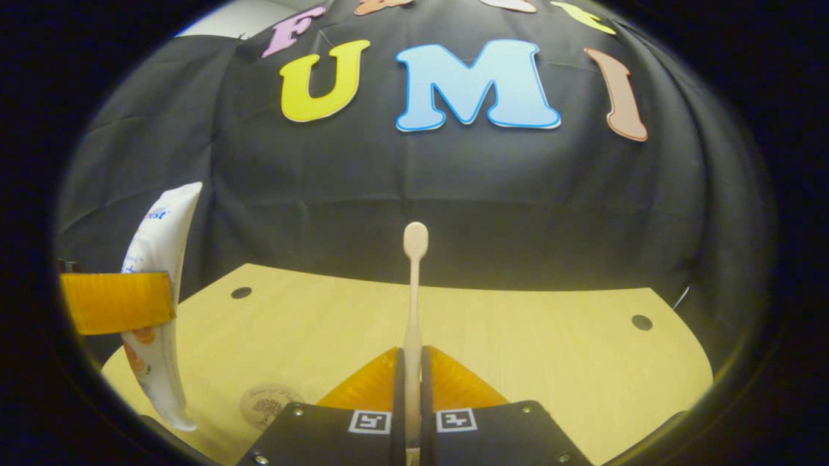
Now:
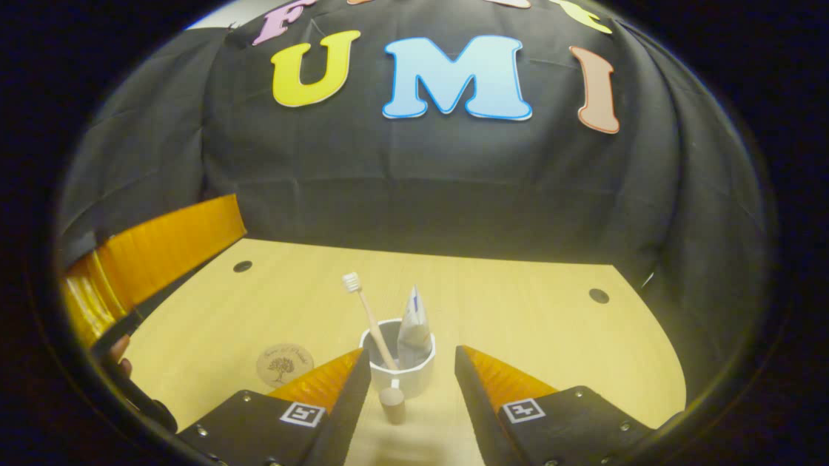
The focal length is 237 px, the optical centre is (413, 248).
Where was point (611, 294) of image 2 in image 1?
[654, 318]
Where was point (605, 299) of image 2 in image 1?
[648, 325]
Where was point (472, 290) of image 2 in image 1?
[504, 328]
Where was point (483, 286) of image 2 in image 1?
[516, 323]
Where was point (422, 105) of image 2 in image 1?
[439, 116]
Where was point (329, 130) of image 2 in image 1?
[340, 146]
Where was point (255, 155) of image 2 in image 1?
[263, 174]
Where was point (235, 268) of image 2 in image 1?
[233, 294]
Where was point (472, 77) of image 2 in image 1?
[492, 83]
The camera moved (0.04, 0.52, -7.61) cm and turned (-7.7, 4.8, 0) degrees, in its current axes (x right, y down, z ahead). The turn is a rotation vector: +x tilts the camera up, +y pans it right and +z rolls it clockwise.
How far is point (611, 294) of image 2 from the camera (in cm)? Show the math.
Same point in image 1: (654, 318)
Lens distortion: too large to triangulate
Estimated depth ≈ 39.0 cm
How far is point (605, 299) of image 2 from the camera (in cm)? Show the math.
Same point in image 1: (648, 325)
Lens distortion: too large to triangulate
Estimated depth ≈ 38.0 cm
